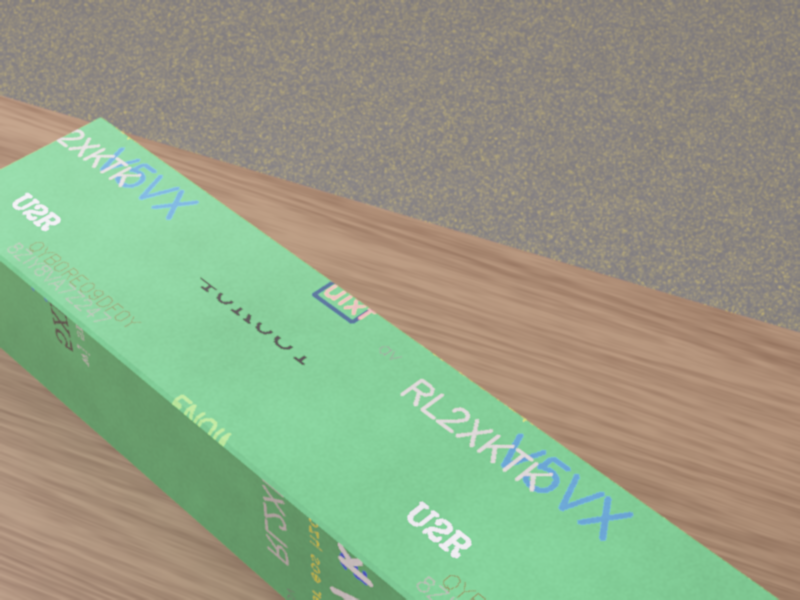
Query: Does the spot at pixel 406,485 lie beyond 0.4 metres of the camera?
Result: no
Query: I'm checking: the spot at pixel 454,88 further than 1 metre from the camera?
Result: yes
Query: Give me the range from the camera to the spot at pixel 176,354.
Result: 0.327 metres
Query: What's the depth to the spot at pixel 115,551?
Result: 0.335 metres
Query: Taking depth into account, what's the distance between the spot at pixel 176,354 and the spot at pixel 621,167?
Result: 1.452 metres
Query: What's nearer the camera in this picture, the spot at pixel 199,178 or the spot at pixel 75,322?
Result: the spot at pixel 75,322
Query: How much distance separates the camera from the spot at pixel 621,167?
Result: 1.740 metres
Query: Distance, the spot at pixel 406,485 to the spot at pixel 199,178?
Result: 0.153 metres
